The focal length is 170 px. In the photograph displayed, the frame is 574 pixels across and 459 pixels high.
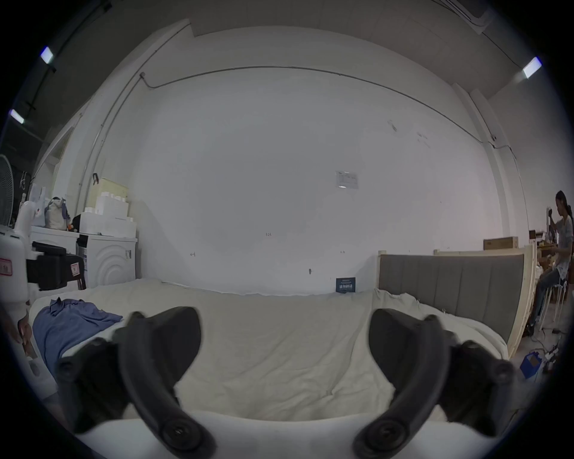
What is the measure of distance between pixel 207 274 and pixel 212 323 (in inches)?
28.79

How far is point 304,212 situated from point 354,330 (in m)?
0.973

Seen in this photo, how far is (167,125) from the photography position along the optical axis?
1.401 meters

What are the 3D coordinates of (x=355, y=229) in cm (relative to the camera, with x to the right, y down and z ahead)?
(58.6, -0.4, 138.5)

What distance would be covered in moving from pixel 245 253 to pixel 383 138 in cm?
186.5

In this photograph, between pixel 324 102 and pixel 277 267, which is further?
pixel 324 102

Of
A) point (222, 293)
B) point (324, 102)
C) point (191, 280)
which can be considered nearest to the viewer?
point (222, 293)

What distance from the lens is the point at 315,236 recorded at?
1358 mm

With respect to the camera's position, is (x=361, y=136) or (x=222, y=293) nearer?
(x=222, y=293)

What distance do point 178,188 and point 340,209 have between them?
4.871 ft

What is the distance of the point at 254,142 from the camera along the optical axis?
142.1 cm

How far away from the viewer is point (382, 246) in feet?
4.537

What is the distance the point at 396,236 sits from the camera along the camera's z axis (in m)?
1.406

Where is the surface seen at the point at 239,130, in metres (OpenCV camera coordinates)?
(-0.459, -0.962, 1.429)

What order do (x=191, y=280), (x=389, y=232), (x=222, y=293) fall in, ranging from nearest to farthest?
(x=222, y=293)
(x=191, y=280)
(x=389, y=232)

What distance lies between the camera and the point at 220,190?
4.450 ft

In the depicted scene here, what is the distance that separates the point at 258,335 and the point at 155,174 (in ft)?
5.762

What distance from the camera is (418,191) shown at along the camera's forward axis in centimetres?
148.6

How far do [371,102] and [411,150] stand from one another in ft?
2.603

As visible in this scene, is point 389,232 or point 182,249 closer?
point 182,249

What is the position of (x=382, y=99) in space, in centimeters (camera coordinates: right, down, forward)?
(130.0, -178.1, 162.8)

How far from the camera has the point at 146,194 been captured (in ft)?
4.313

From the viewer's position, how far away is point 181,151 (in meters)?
1.377
